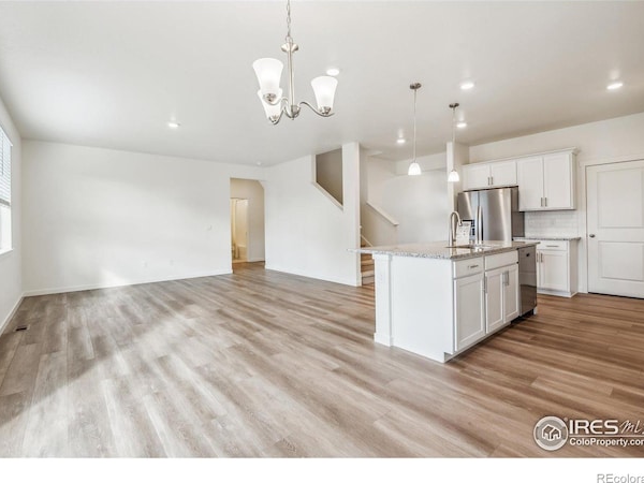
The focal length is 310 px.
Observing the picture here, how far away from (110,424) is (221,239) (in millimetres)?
6066

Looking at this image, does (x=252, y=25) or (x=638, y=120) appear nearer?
(x=252, y=25)

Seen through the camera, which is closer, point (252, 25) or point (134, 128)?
point (252, 25)

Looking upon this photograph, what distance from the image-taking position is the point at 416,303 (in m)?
2.80

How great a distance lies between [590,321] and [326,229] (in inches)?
174

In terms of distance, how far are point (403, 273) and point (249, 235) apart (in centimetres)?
790

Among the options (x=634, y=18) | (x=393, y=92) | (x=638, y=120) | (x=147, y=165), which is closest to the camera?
(x=634, y=18)

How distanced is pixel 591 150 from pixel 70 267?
9.14 m

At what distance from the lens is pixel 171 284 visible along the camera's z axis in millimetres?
6313

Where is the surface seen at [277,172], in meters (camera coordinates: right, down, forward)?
(-1.14, -1.78, 8.04)

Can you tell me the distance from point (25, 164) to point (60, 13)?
14.9ft

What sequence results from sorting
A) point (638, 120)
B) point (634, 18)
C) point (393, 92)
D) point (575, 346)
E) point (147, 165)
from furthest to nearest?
point (147, 165), point (638, 120), point (393, 92), point (575, 346), point (634, 18)

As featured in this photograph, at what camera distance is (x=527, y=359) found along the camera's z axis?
8.63 feet

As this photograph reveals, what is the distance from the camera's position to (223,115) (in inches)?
171

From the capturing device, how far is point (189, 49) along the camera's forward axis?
2.73 meters

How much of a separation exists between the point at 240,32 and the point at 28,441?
3.02 m

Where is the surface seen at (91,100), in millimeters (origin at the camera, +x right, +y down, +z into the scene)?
(-2788, -1710, 3791)

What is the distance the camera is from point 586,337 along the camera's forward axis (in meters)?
3.08

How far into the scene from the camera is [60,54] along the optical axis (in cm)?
276

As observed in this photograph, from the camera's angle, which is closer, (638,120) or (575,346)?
(575,346)

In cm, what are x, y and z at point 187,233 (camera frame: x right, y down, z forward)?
(-307, -19, 714)

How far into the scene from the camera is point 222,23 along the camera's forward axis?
237 centimetres

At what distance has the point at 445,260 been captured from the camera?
8.47ft
